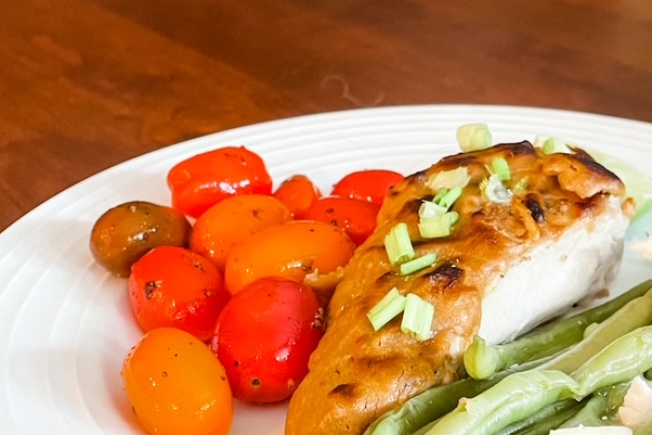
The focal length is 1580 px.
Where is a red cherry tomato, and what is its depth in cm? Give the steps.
Pixel: (269, 338)
Edge pixels: (245, 402), (288, 281)
Apparent span = √((288 - 245)² + (402 - 281)²) = 128 px
True span ≈ 3.1 cm
Distance = focal length × true span / apparent span = 1580 × 3.1 / 128 = 38.3 cm
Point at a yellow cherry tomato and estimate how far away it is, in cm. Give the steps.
Pixel: (288, 254)
Edge pixels: (224, 269), (350, 240)
Apparent span = √((350 - 224)² + (269 - 240)²) = 129 px
True span ≈ 3.4 cm
Distance = focal length × true span / apparent span = 1580 × 3.4 / 129 = 41.6 cm
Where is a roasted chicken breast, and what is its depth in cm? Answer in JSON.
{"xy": [463, 289], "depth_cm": 36.9}
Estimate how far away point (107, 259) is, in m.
0.413
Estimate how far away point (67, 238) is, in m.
0.425
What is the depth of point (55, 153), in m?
0.508
